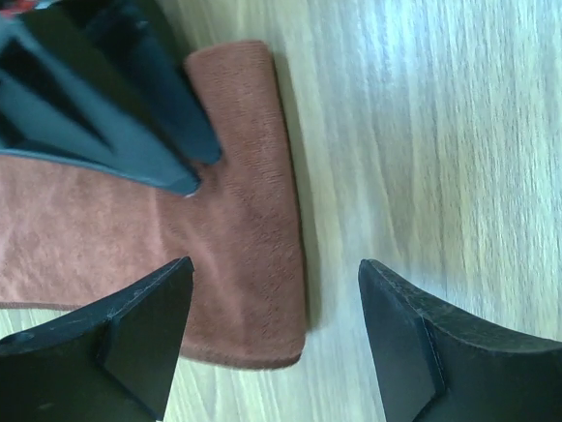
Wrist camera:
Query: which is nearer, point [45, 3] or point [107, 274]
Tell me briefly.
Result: Point [45, 3] is in front.
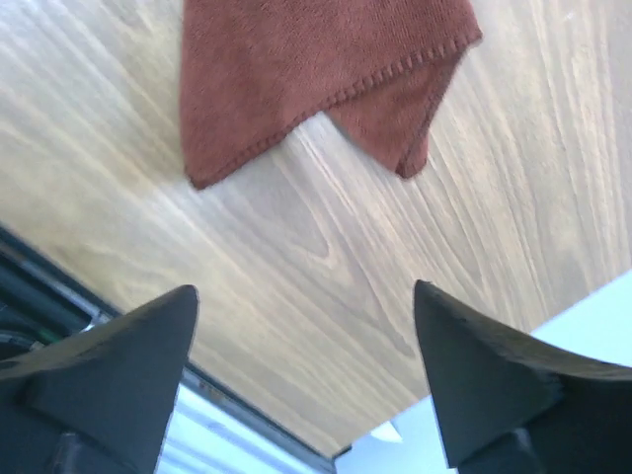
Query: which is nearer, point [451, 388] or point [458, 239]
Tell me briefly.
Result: Point [451, 388] is in front.
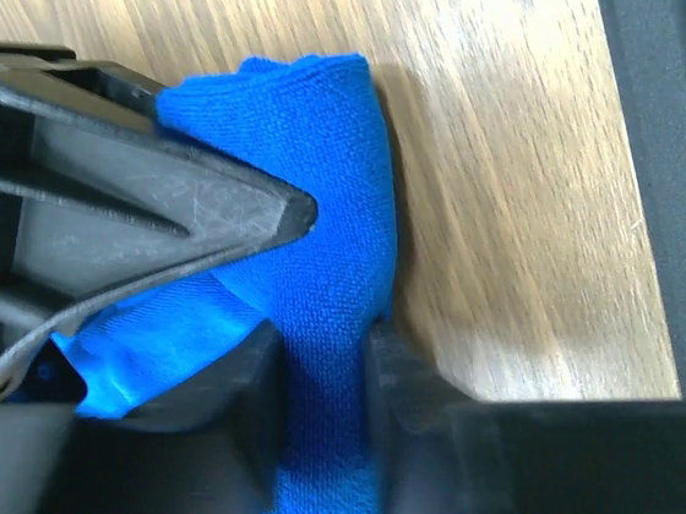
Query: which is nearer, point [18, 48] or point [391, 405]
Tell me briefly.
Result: Point [391, 405] is in front.
